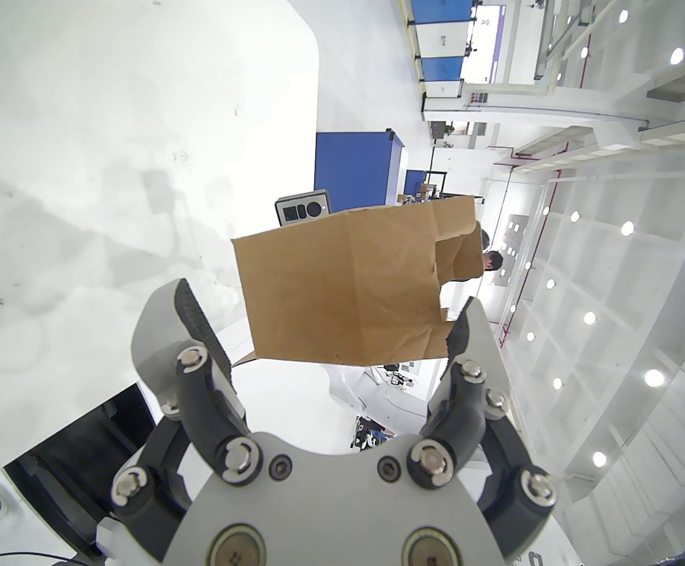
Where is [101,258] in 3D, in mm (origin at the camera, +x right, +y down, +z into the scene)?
(-254, -35, 267)

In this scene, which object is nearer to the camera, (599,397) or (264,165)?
(264,165)

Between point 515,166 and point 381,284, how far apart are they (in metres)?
8.67

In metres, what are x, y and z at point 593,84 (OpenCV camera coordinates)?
(4.970, -3.935, 4.282)

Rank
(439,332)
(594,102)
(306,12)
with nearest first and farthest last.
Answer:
(439,332) → (306,12) → (594,102)

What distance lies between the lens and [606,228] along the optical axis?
4551mm

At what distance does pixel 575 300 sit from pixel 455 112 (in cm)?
479.5

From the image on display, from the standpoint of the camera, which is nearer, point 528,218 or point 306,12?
point 306,12

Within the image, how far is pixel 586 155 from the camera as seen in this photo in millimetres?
4716

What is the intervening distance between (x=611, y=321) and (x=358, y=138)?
597.1cm

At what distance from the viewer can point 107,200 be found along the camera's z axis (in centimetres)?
26.1

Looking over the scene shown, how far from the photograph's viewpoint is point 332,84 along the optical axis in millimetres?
2135

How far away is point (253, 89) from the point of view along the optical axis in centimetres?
42.3

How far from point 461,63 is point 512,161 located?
321.9cm

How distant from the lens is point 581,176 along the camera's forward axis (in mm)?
5417

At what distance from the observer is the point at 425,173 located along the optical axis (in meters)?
2.96

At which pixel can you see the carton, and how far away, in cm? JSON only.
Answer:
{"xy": [349, 289], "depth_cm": 13.2}

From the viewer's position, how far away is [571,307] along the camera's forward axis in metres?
5.23
